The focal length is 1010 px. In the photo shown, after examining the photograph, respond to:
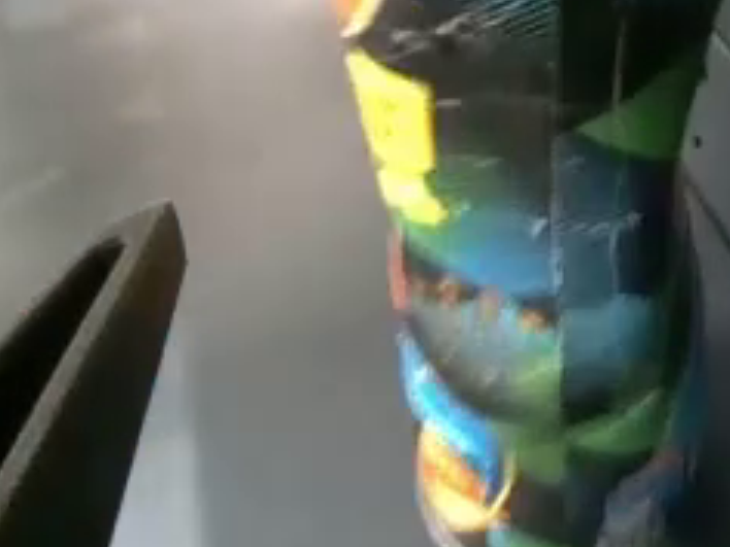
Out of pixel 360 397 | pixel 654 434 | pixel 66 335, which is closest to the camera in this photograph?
pixel 66 335

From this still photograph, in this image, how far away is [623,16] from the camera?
0.356 ft

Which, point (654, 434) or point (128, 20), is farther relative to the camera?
point (128, 20)

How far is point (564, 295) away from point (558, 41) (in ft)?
0.137

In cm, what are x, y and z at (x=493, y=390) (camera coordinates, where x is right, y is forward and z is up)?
(2.1, 16.0, -1.9)

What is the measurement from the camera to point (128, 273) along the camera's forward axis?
0.360ft

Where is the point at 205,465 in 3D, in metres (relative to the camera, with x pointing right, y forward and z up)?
(-0.041, 0.277, -0.051)

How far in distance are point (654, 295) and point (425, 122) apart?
1.81 inches

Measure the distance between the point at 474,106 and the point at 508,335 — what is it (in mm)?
42

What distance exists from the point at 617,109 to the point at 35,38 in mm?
340

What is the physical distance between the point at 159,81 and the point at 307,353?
0.143 meters

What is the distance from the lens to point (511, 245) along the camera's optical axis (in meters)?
0.135

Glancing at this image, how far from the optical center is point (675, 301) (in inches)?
5.95

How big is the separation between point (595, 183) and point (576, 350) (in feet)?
0.107

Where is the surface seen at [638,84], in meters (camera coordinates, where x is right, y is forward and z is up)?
(0.032, 0.116, 0.022)

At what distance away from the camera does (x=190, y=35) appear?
0.401 m

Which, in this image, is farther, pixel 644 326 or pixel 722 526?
pixel 722 526

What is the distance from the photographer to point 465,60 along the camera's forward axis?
0.115 metres

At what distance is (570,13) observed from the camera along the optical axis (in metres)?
0.108

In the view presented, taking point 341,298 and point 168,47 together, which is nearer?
point 341,298

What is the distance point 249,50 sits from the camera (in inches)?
15.42

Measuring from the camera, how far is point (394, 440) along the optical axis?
27.3cm

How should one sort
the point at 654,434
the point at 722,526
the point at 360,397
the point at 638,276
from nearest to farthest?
the point at 638,276 < the point at 654,434 < the point at 722,526 < the point at 360,397
